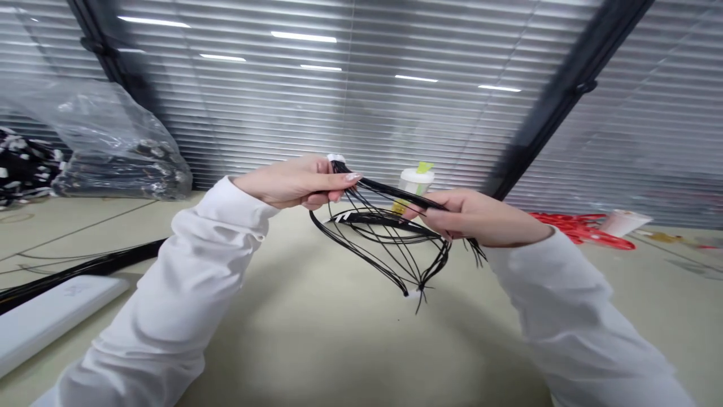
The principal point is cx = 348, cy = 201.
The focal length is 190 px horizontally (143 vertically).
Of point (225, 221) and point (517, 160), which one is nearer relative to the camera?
point (225, 221)

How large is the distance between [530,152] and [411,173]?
1.139ft

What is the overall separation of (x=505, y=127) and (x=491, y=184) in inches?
8.81

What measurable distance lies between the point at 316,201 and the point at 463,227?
0.135m

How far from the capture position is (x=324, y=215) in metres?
0.504

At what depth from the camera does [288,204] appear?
194 mm

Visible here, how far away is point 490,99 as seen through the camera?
0.468 metres

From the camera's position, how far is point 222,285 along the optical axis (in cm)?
17.8

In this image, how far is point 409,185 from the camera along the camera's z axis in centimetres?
50.8

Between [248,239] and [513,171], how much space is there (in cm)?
71.9

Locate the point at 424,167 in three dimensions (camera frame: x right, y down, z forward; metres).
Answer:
(0.205, -0.121, 0.498)

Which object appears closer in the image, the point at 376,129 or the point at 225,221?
the point at 225,221

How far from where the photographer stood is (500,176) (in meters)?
0.580

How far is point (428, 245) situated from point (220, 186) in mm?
420

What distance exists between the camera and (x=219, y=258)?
0.546ft

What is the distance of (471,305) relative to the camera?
28.7 centimetres

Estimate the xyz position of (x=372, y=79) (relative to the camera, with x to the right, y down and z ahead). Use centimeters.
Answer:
(5.8, -39.6, 45.0)

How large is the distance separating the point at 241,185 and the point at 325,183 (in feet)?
0.245

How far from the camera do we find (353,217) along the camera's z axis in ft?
1.560

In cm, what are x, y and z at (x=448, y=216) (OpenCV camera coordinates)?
(8.3, 1.7, 15.4)
